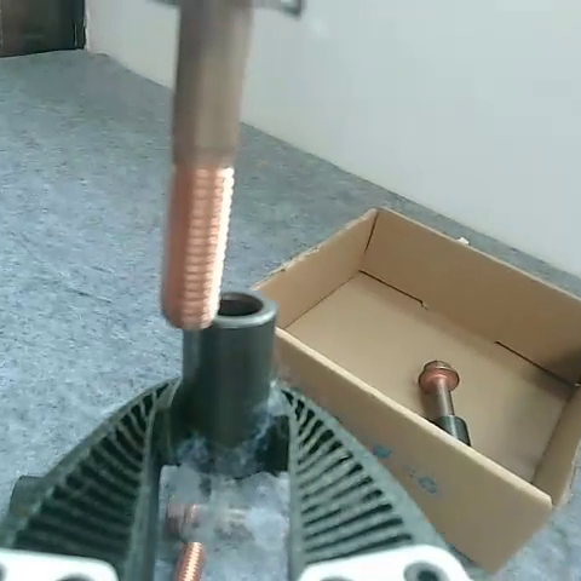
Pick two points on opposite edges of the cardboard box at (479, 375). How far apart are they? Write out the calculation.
Actual size: about 17.3 cm
Edge pixels: (338, 232), (573, 470)
Size in the image = sqrt((573 - 338)^2 + (470 - 232)^2) = 334 px
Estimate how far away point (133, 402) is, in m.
0.111
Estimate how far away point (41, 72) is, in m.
0.627
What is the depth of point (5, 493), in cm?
22.0
